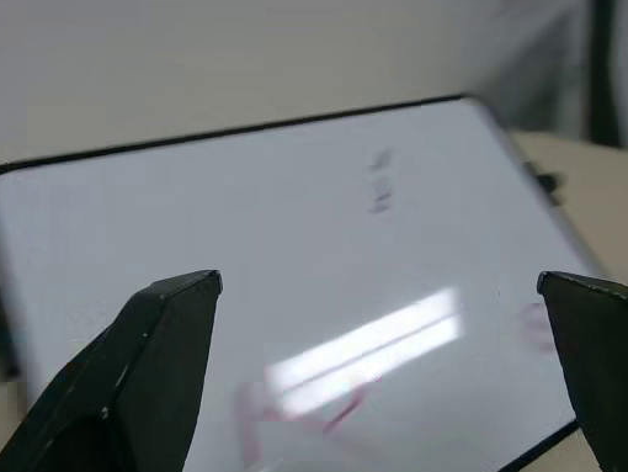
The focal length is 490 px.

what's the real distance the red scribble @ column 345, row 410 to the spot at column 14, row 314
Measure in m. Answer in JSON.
{"value_m": 0.135}
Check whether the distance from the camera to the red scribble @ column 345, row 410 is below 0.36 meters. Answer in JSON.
{"value": true}
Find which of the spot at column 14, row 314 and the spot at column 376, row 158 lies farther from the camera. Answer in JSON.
{"value": "spot at column 376, row 158"}
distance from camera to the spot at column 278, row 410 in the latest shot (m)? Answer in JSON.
{"value_m": 0.192}
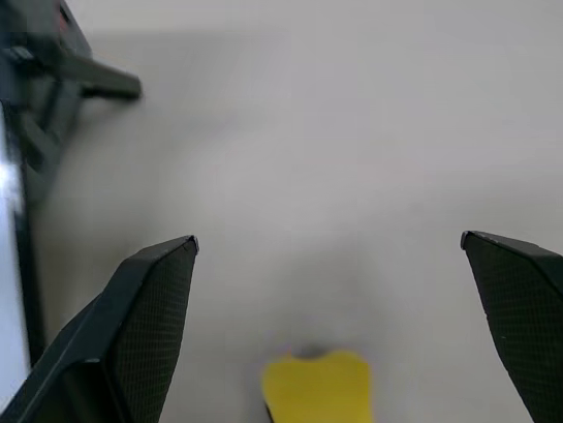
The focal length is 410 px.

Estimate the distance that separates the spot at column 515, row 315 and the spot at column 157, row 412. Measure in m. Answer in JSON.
{"value_m": 0.072}
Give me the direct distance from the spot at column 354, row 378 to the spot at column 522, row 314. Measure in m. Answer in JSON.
{"value_m": 0.079}
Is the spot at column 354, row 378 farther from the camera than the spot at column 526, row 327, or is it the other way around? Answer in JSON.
{"value": "spot at column 354, row 378"}
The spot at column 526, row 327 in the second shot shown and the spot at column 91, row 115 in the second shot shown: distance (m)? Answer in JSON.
{"value_m": 0.210}
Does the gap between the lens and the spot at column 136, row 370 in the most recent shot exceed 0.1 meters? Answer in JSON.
{"value": false}
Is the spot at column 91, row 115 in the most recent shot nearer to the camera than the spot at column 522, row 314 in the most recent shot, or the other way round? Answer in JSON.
{"value": "spot at column 522, row 314 in the most recent shot"}
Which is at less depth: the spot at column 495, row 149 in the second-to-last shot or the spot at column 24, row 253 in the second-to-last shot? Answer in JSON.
{"value": "spot at column 24, row 253 in the second-to-last shot"}
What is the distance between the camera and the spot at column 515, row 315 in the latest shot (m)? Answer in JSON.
{"value_m": 0.080}
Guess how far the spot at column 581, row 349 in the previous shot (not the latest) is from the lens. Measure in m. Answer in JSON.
{"value_m": 0.084}
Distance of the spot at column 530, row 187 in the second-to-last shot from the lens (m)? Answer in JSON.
{"value_m": 0.288}
